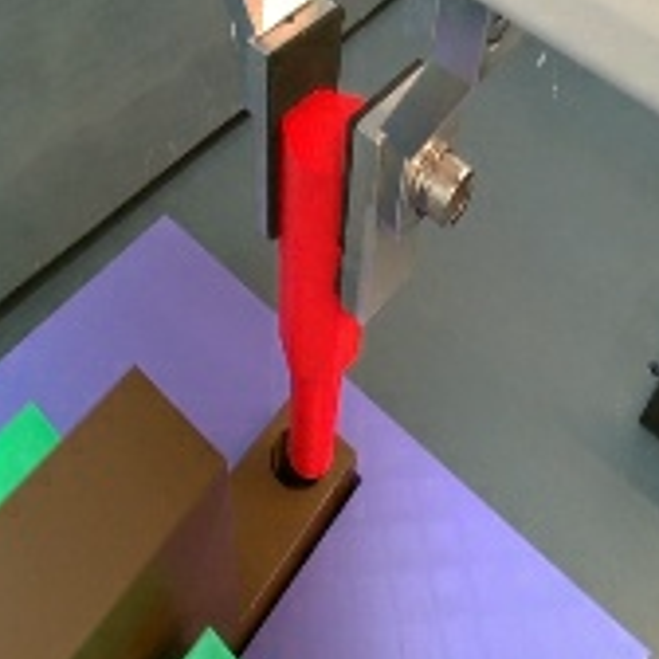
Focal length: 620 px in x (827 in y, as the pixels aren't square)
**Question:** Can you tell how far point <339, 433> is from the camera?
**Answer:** The depth is 23.0 cm.

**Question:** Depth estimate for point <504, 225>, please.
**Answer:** Point <504, 225> sits about 37.7 cm away.

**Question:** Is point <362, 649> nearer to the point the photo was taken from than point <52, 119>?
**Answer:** yep

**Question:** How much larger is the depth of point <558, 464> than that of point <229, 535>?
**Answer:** Depth difference is 14.8 cm.

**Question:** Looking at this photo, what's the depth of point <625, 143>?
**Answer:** 42.8 cm from the camera.

